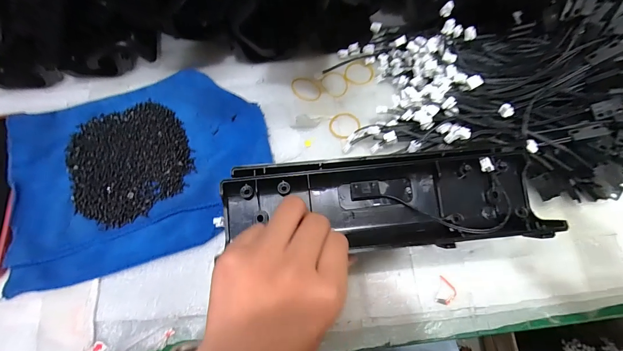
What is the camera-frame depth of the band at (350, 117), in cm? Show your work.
Edge pixels: (328, 126), (360, 126)
Actual size across the line of sight ≈ 3.3 cm
Size in pixels = 360 − 328 = 32 px
Focal length ≈ 310 px
Depth = focal length × actual size / size in pixels = 310 × 3.3 / 32 = 32.0 cm
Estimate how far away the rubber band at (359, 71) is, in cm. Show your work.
Edge pixels: (342, 74), (374, 74)
Actual size across the line of sight ≈ 3.4 cm
Size in pixels = 374 − 342 = 32 px
Depth = focal length × actual size / size in pixels = 310 × 3.4 / 32 = 32.9 cm
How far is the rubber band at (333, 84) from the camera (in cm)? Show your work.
Edge pixels: (321, 84), (348, 84)
Actual size across the line of sight ≈ 2.9 cm
Size in pixels = 348 − 321 = 27 px
Depth = focal length × actual size / size in pixels = 310 × 2.9 / 27 = 33.3 cm
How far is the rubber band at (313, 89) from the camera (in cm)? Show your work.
Edge pixels: (291, 89), (323, 89)
Actual size across the line of sight ≈ 3.4 cm
Size in pixels = 323 − 291 = 32 px
Depth = focal length × actual size / size in pixels = 310 × 3.4 / 32 = 32.9 cm
